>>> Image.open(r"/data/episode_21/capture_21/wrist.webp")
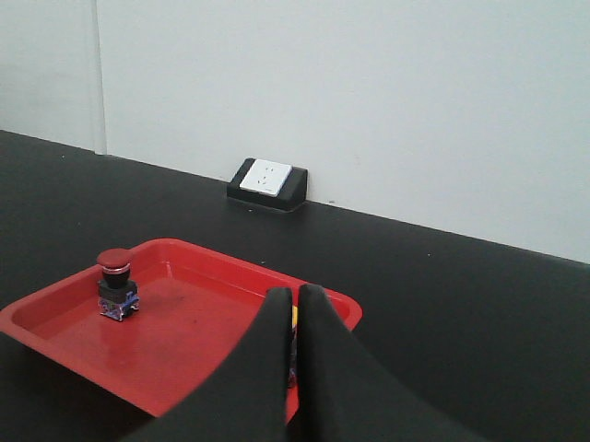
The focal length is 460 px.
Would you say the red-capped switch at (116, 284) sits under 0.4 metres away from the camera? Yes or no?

no

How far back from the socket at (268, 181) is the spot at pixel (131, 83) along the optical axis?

The spot at pixel (131, 83) is 0.161 metres farther back.

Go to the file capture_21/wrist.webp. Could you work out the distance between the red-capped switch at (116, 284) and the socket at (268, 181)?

It's about 0.476 metres.

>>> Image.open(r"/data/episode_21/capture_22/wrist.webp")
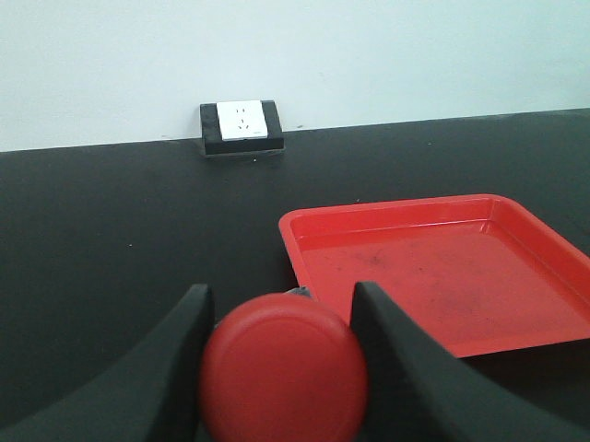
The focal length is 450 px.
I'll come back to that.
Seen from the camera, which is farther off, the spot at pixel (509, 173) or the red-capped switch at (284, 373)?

I think the spot at pixel (509, 173).

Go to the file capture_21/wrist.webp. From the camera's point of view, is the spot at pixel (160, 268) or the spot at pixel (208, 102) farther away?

The farther one is the spot at pixel (208, 102).

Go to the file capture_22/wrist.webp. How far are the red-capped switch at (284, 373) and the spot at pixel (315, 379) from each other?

0.016 metres

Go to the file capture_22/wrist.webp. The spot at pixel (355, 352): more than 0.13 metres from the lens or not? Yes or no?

no

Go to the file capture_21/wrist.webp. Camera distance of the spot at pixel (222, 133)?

About 1.040 metres.

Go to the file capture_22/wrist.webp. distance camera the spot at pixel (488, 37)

The depth is 0.958 metres.

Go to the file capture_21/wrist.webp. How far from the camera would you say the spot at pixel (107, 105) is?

1.165 metres.

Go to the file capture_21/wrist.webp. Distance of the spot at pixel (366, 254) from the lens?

Estimated at 0.759 metres.

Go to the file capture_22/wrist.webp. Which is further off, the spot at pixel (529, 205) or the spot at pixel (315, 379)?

It's the spot at pixel (529, 205).

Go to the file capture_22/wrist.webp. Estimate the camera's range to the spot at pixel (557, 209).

Depth: 0.679 metres.

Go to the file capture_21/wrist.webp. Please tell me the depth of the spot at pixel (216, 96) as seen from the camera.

Maybe 1.017 metres.

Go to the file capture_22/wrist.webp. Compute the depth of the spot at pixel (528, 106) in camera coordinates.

The spot at pixel (528, 106) sits about 1.069 metres away.

